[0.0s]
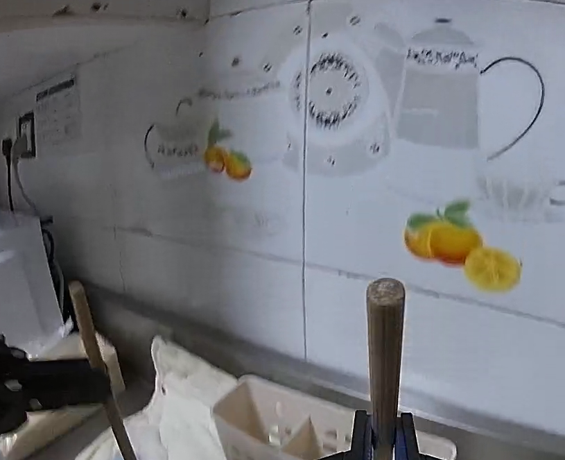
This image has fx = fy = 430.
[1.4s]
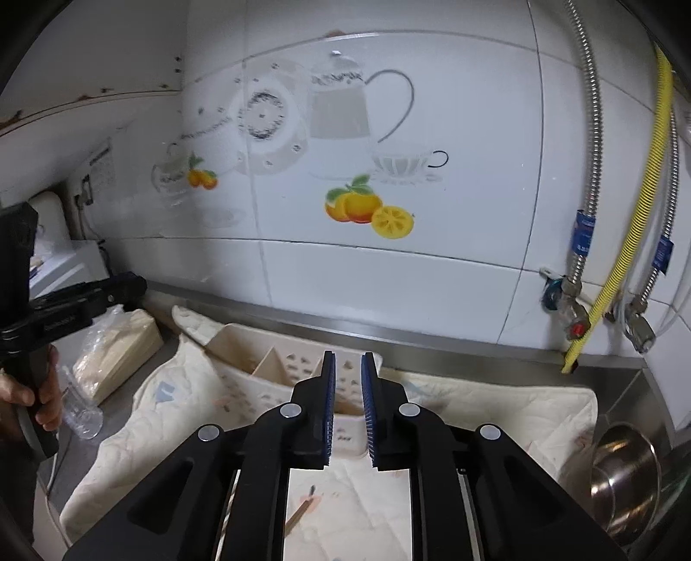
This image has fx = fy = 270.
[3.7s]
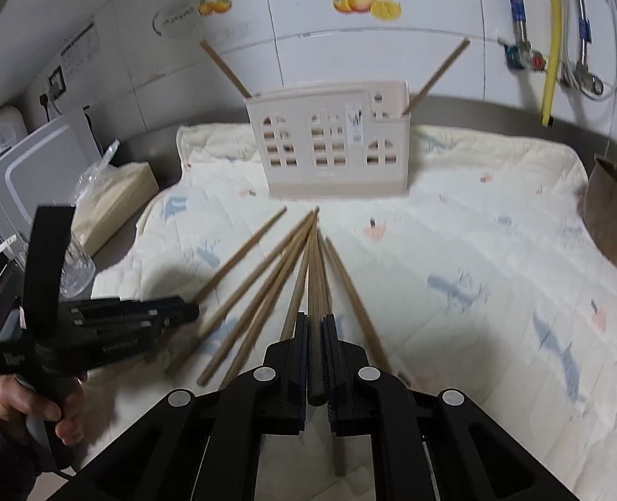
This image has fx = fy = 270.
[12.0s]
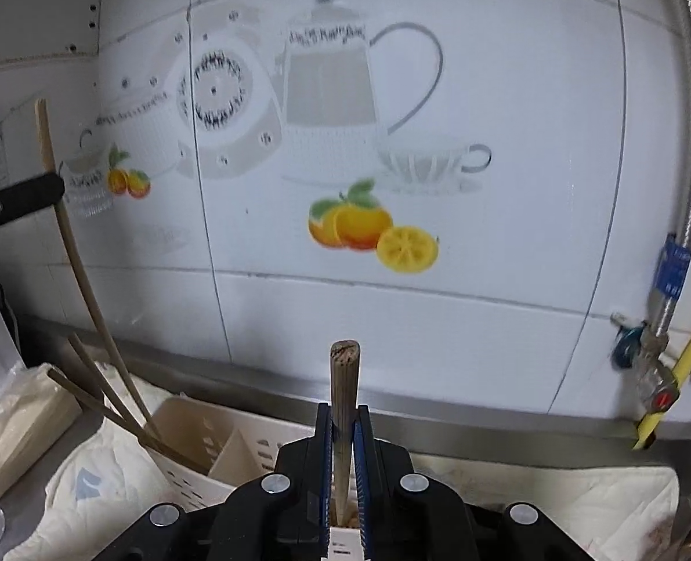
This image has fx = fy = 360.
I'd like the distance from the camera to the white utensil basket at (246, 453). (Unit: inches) 10.5
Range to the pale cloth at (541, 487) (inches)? 10.8
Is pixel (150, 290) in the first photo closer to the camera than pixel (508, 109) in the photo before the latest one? No.
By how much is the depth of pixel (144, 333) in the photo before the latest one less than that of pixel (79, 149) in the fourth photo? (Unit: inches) 6.1
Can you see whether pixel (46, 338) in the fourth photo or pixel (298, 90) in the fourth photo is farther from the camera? pixel (46, 338) in the fourth photo
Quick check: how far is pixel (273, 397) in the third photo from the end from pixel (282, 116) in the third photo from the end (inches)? 12.0
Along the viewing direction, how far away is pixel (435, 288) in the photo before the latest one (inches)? 8.6
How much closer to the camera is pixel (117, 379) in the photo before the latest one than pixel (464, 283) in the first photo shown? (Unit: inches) 5.3
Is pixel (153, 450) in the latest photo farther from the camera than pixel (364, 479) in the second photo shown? No.
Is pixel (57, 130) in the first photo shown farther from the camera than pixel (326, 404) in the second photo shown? Yes.
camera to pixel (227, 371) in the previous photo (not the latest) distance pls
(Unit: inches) 7.4
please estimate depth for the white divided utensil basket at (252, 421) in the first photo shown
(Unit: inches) 14.2
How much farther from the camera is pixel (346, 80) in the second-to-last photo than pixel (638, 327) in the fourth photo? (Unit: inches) 5.8
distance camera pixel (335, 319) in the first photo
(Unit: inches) 16.0
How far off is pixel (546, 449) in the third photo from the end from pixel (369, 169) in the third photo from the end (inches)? 17.5
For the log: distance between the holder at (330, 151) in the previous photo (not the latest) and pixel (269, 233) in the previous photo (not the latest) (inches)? 4.7
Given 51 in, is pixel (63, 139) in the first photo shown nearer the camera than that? Yes.
